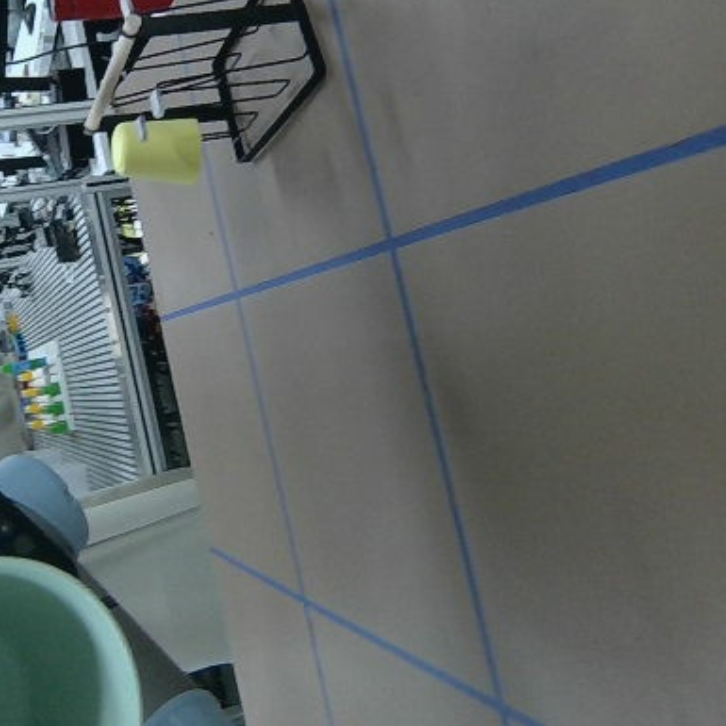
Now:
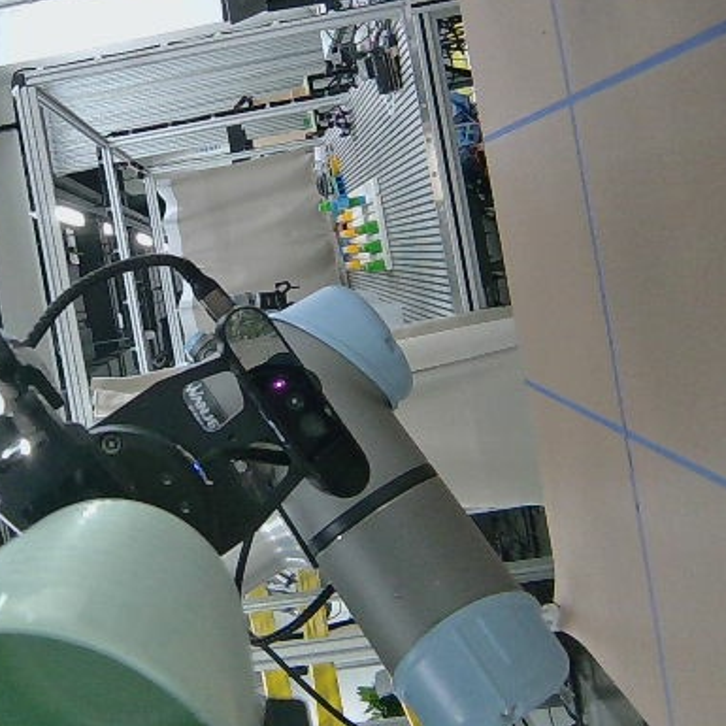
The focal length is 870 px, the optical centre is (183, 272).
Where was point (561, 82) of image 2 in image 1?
[228, 278]
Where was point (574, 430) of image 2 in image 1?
[257, 597]
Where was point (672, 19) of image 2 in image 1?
[318, 240]
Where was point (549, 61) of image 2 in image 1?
[217, 258]
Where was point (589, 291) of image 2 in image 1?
[263, 466]
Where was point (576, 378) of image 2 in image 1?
[256, 546]
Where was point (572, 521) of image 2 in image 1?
[260, 685]
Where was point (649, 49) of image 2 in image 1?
[301, 262]
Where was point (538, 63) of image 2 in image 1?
[207, 258]
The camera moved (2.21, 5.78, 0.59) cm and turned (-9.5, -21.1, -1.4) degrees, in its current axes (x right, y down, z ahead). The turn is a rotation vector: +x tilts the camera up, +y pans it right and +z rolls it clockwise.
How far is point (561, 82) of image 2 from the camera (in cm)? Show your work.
Same point in image 1: (228, 278)
Lens distortion: small
Without the rotation = (228, 278) rotated by (9.5, 21.1, 1.4) degrees = (577, 130)
Shift in y = 130 - 82 = 48 px
Pixels from centre = 130 - 272 = -142 px
Depth = (focal length * move down - pixels from centre * move ahead) / shift = (870 * 5.78 - (-142) * 0.59) / 48 = (5028.6 - (-83.78)) / 48 = 5112.38 / 48 = 106.5 cm
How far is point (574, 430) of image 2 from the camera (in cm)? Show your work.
Same point in image 1: (257, 597)
Lens distortion: small
Without the rotation = (257, 597) rotated by (9.5, 21.1, 1.4) degrees = (587, 470)
Shift in y = 470 - 430 = 40 px
Pixels from centre = 470 - 272 = 198 px
Depth = (focal length * move down - pixels from centre * move ahead) / shift = (870 * 5.78 - 198 * 0.59) / 40 = (5028.6 - 116.82) / 40 = 4911.78 / 40 = 122.8 cm
